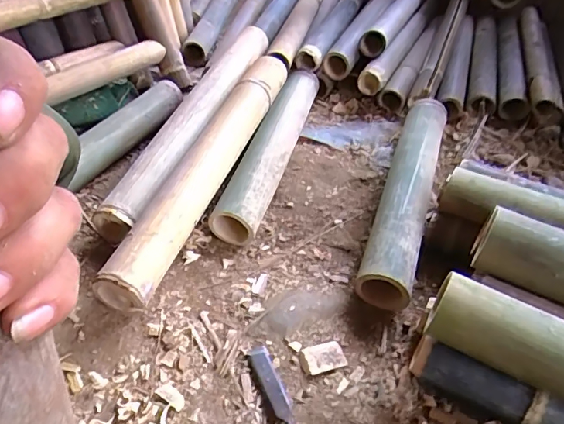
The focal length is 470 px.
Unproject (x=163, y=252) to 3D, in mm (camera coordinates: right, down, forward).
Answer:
(-166, 56, 642)

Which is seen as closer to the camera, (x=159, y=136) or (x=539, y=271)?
(x=539, y=271)

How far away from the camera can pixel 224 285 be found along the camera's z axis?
689 millimetres

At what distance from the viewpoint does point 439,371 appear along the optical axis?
0.548 meters

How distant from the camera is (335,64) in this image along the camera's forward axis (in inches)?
41.66

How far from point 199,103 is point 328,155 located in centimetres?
27.4

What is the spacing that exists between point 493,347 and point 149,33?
0.910 m

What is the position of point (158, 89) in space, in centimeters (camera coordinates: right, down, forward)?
(-27.0, -26.6, 99.7)

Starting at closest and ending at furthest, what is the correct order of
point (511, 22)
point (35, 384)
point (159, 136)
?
point (35, 384) → point (159, 136) → point (511, 22)

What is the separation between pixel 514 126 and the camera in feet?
3.465

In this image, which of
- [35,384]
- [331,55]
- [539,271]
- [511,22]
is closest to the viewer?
[35,384]

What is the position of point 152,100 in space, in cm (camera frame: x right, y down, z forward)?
(-26.9, -23.1, 95.1)

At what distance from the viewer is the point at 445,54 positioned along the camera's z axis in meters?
1.220

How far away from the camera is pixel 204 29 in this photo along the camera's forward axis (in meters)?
1.253

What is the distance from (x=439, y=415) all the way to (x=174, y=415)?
1.017ft

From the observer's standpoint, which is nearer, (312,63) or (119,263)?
(119,263)

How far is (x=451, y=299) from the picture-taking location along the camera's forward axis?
51.2cm

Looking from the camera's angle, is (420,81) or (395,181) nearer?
(395,181)

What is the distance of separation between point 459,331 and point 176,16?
1.030 metres

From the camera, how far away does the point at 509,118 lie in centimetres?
107.4

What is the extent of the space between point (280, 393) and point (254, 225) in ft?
0.874

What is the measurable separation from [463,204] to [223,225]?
363 millimetres

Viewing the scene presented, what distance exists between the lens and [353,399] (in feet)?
1.895
